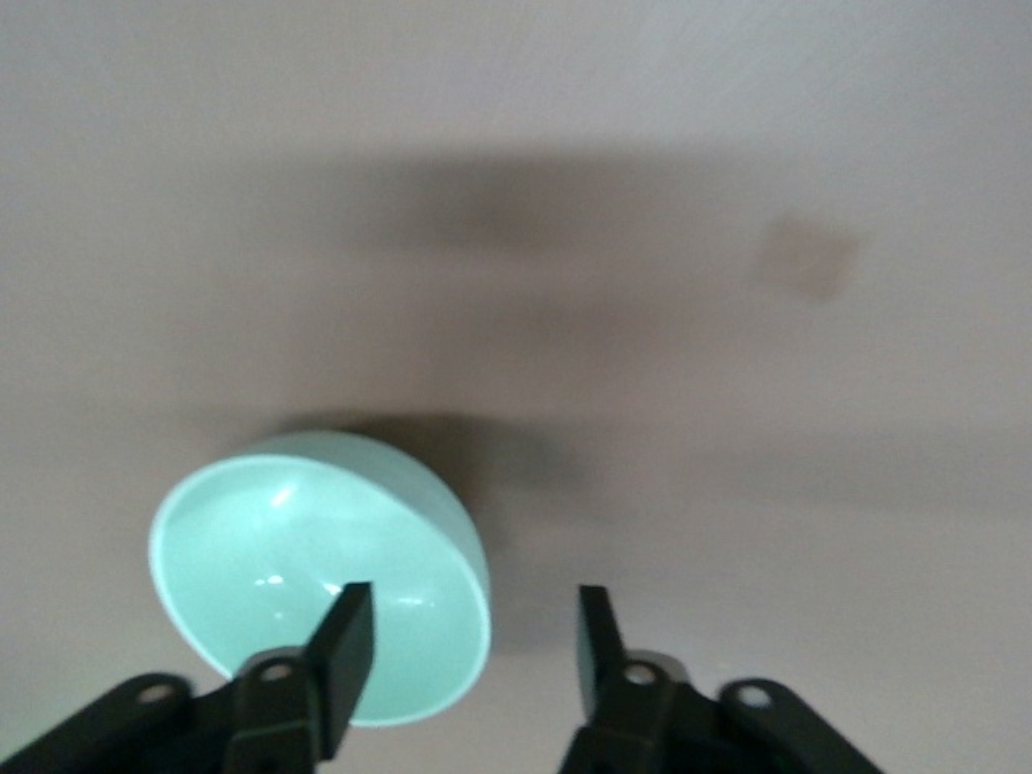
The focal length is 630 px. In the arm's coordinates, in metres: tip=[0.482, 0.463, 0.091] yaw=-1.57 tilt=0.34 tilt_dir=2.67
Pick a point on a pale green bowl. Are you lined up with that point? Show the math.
Pale green bowl: pixel (260, 536)
Where the gripper would land: (529, 440)
Offset right in the image ≈ -0.116 m
Offset up in the image ≈ -0.047 m
Image right, in the arm's axes = (cos(yaw), sin(yaw)) = (cos(-1.57), sin(-1.57)) = (0.001, -1.000)
Image up, in the arm's axes = (-sin(yaw), cos(yaw)) = (1.000, 0.001)
Move = offset right · image right + offset up · image up = -0.116 · (0.001, -1.000) + (-0.047) · (1.000, 0.001) = (-0.047, 0.116) m
Goal = tip + move = (0.482, 0.463) + (-0.047, 0.116) = (0.435, 0.579) m
Distance to move = √((-0.047)² + 0.116²) = 0.125 m
Lined up (within 0.02 m)? 0.125 ≥ 0.02, so no
